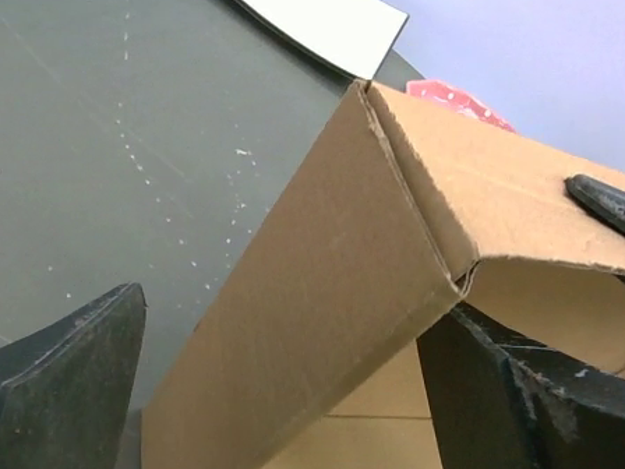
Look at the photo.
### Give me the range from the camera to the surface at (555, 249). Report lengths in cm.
That's 10.7 cm.

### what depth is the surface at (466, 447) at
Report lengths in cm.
It's 10.9 cm away.

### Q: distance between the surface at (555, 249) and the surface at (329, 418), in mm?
It comes to 206 mm.

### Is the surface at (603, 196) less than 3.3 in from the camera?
No.

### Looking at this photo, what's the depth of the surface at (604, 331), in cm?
The camera is 26.5 cm from the surface at (604, 331).

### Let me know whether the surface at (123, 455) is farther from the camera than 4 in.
Yes.

